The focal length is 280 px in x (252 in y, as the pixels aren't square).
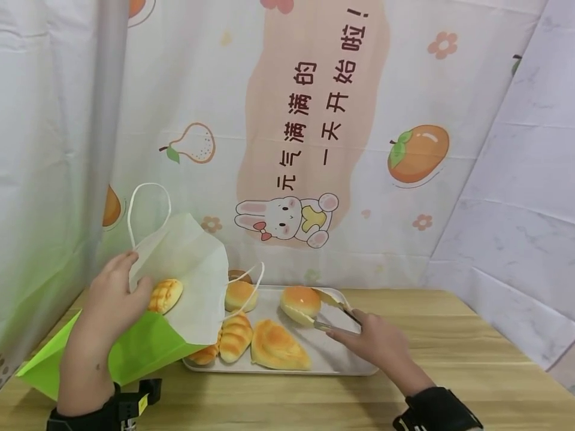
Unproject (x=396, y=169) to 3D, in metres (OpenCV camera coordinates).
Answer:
(0.249, -0.118, 0.686)

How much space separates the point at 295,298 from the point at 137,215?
45.0 centimetres

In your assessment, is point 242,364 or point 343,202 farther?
point 343,202

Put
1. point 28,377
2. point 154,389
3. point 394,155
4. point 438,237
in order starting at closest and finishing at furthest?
point 154,389, point 28,377, point 394,155, point 438,237

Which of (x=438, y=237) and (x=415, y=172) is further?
(x=438, y=237)

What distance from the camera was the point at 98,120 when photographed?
510 mm

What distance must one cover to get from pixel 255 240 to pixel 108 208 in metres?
0.35

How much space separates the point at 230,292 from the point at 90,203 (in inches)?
15.35

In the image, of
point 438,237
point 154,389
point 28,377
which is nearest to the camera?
point 154,389

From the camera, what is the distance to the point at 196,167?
60.0 cm

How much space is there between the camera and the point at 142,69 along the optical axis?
483mm

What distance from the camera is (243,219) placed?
668mm

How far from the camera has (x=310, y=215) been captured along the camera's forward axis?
68.6 cm

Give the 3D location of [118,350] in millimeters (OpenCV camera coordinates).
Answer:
(-236, 210, 362)

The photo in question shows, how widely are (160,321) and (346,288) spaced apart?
574mm

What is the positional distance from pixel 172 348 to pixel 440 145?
0.69 meters

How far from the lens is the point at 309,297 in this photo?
651 mm

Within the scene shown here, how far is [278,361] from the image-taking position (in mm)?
514

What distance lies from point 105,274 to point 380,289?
727mm

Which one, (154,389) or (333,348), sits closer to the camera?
(154,389)

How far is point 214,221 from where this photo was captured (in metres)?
0.65

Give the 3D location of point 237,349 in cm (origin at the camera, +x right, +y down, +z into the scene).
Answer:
(-9.6, 28.2, 52.2)

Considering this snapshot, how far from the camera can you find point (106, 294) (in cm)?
28.5
